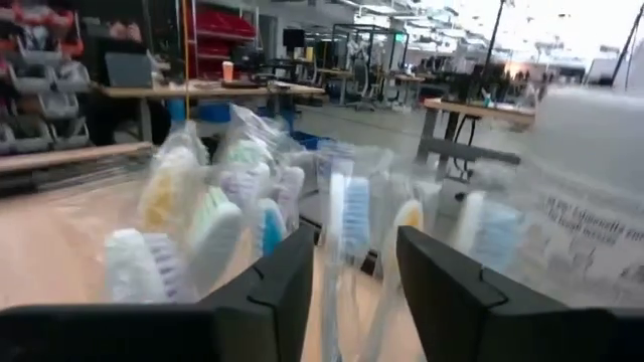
1. How far does the toothbrush located at (x=215, y=230) sit from the gripper fingertips?
1. 5.0 centimeters
2. 10.5 centimeters
1
